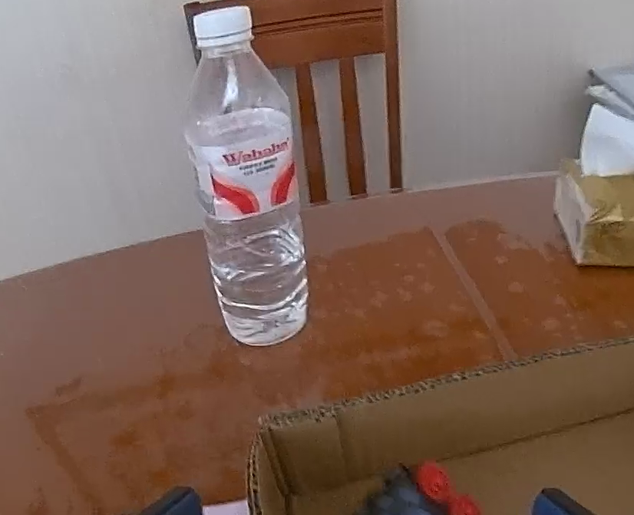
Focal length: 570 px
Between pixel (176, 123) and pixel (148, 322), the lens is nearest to pixel (148, 322).
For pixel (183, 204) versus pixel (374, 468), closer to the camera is pixel (374, 468).
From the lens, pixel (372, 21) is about 1.017 metres away.
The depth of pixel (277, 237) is 0.353 metres.
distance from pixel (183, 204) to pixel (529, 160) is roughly 0.805 metres
